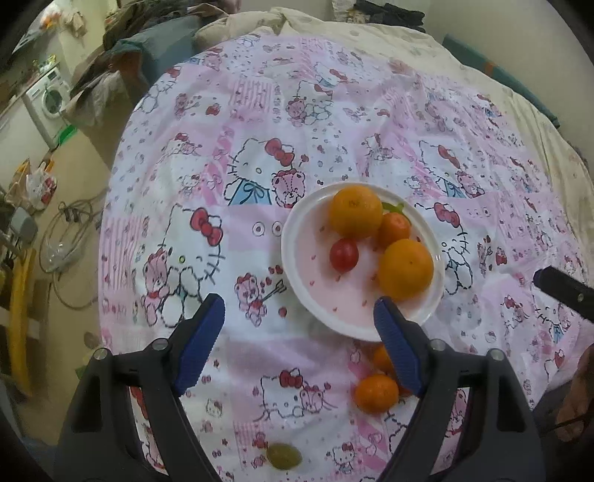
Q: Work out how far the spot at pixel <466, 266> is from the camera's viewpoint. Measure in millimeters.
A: 245
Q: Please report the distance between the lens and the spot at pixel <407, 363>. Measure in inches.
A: 2.8
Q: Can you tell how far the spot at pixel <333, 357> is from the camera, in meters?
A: 0.204
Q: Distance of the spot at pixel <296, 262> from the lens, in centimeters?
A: 23.6
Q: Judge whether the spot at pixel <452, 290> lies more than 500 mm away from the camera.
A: no
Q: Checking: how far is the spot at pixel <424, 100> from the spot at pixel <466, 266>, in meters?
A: 0.394
